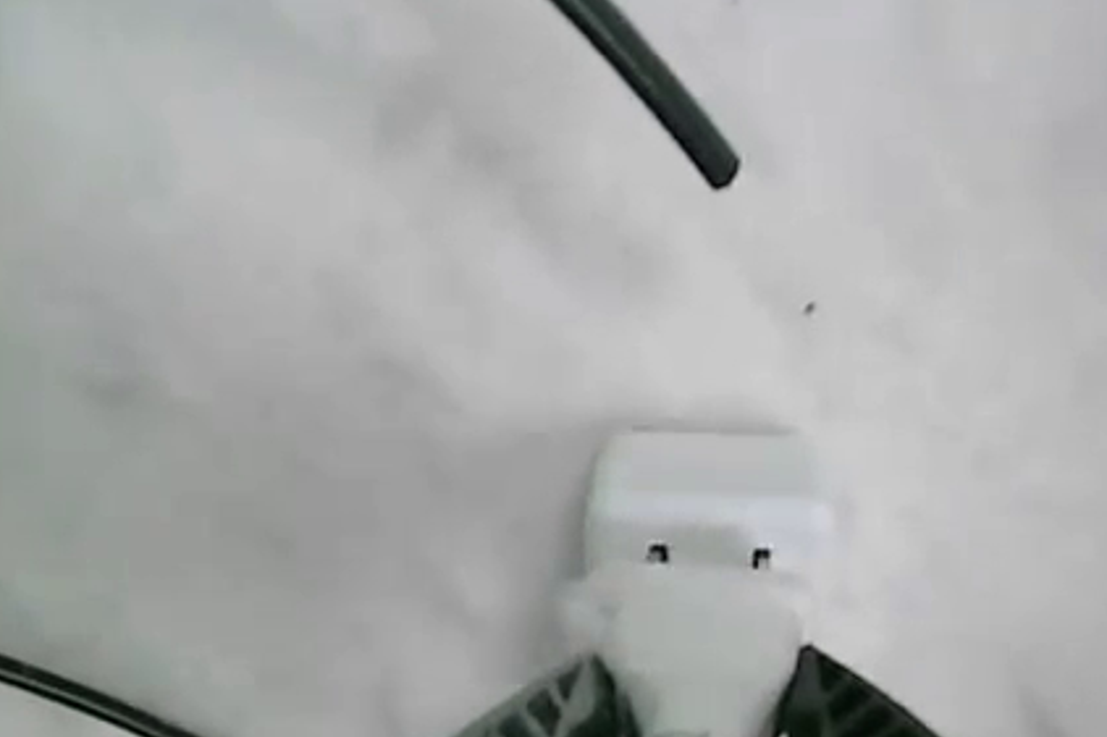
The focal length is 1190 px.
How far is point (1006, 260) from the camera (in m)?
0.14
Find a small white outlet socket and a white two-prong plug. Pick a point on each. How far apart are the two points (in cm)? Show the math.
Small white outlet socket: pixel (701, 481), depth ≈ 15.0 cm
White two-prong plug: pixel (691, 620), depth ≈ 12.9 cm
Offset across the image ≈ 1.5 cm
Depth offset = 15.0 − 12.9 = 2.1 cm
Distance = √(offset across the image² + depth offset²) = √(1.5² + 2.1²) = 2.6 cm
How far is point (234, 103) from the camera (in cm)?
13.4
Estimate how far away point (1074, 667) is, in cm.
17.2
